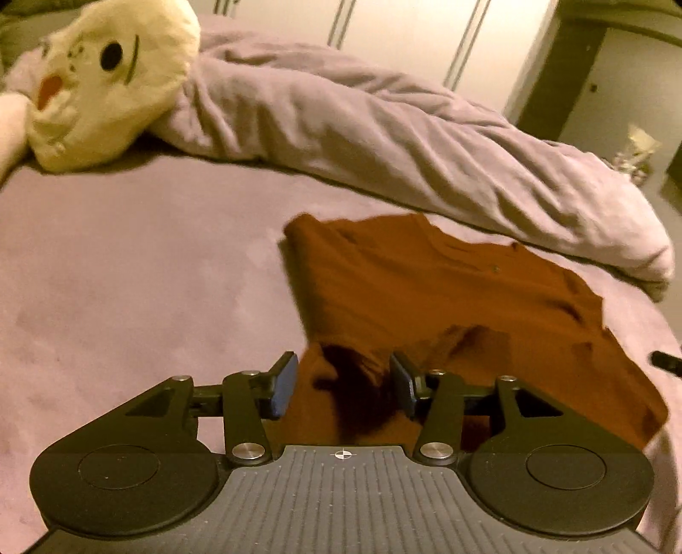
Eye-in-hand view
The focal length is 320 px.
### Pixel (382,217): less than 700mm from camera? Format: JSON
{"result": true}

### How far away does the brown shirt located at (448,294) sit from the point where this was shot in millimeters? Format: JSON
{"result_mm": 306}

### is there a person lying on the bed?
no, nobody's there

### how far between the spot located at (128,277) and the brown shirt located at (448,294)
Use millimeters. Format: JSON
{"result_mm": 300}

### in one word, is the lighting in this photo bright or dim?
dim

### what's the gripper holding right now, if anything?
nothing that i can see

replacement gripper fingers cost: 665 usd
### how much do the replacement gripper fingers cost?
the replacement gripper fingers cost 665 usd.

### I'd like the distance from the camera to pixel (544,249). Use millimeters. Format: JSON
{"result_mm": 489}

